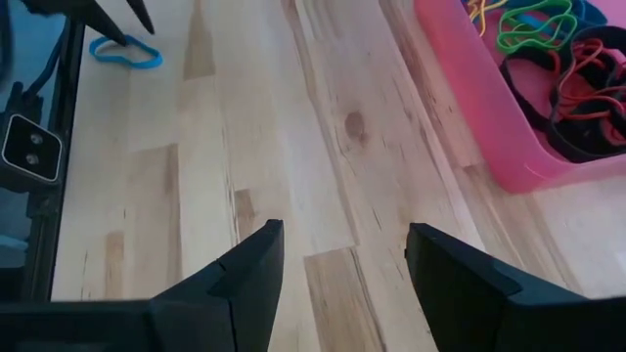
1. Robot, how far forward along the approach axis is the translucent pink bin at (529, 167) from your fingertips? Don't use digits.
ten centimetres
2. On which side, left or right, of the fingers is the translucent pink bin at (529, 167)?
right
